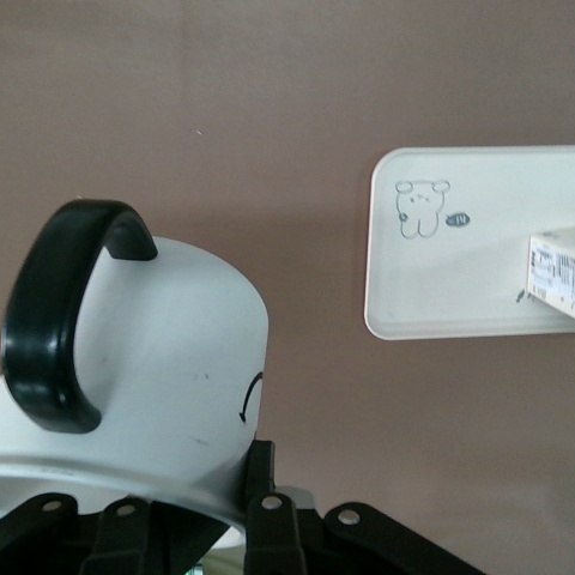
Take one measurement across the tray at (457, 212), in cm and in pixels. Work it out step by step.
Real size ≈ 22.2 cm
Edges: (503, 147), (508, 334)
Size in the image = √((508 - 503)² + (334 - 147)²) = 187 px
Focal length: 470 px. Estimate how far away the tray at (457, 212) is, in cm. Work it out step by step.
Depth = focal length × real size / size in the image = 470 × 22.2 / 187 = 55.8 cm
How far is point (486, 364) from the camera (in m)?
0.583
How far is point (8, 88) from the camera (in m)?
0.440
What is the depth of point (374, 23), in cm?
44.2
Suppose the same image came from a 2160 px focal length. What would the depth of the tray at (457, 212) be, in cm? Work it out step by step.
Depth = focal length × real size / size in the image = 2160 × 22.2 / 187 = 256.4 cm
